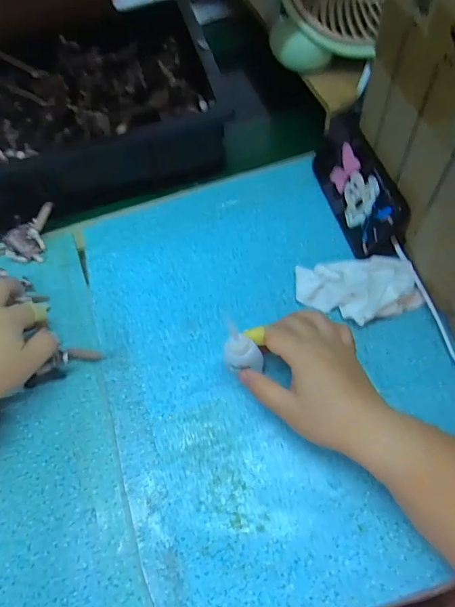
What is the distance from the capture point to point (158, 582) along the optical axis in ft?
0.958

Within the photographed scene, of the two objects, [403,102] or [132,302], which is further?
[132,302]

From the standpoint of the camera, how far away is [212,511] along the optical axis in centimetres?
31.1

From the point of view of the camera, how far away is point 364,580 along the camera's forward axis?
0.920 feet

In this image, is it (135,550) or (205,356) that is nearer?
(135,550)

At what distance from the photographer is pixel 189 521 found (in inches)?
12.21

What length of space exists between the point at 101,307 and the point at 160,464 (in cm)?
17.3

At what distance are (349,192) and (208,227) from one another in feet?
0.517

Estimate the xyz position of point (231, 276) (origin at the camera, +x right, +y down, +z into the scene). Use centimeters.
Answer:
(0.5, -2.9, 41.9)

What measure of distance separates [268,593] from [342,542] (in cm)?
6.4

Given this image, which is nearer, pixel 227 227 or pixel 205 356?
pixel 205 356

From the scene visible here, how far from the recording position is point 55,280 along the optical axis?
43.9cm

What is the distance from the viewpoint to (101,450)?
0.344 m

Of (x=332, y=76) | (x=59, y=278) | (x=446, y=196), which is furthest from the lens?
(x=332, y=76)

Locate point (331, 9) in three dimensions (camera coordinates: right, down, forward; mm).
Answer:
(111, -313, 422)

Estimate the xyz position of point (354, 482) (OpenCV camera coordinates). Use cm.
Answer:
(9.9, 14.0, 31.0)

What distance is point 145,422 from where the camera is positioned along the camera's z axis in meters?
0.353

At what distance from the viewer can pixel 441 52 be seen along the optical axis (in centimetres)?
26.3

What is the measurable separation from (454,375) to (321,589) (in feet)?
0.653

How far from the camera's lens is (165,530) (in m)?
0.309

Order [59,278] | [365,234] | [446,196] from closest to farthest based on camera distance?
[446,196] < [365,234] < [59,278]

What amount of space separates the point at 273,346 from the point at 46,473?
0.224 metres
